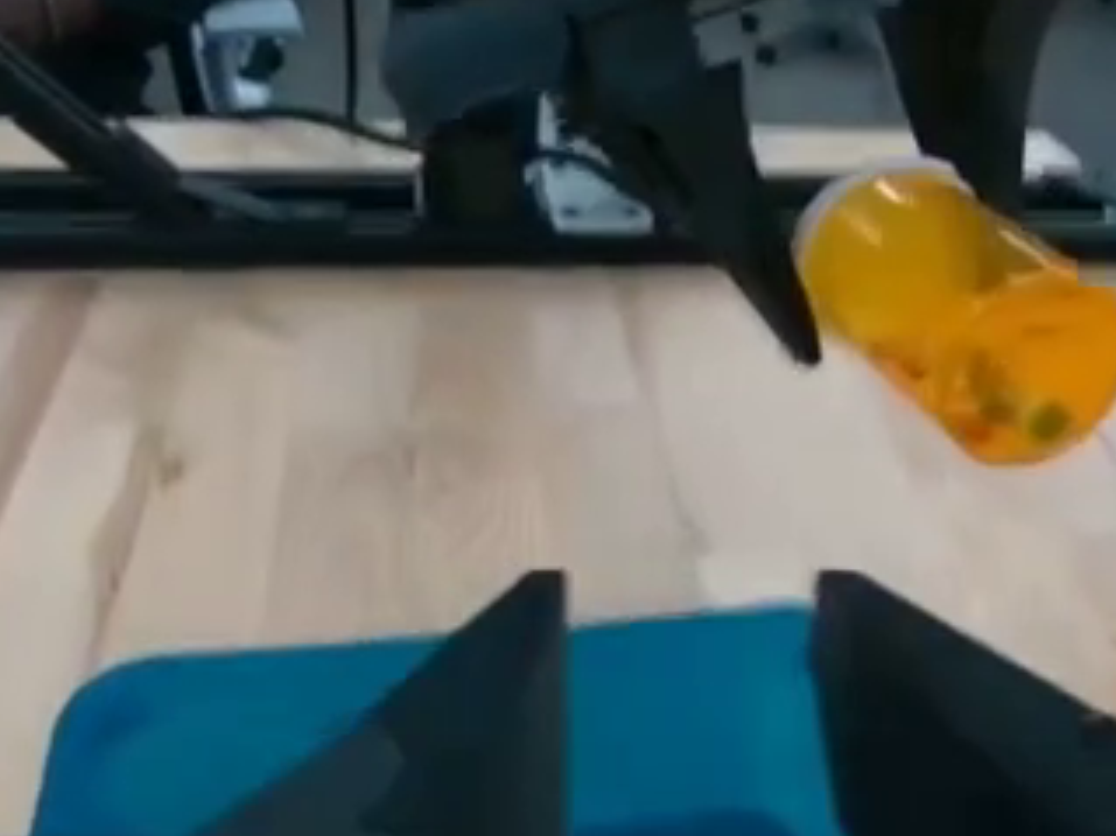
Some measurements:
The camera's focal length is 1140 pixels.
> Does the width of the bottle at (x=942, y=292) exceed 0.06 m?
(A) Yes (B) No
(B)
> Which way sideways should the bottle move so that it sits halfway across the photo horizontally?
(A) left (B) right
(A)
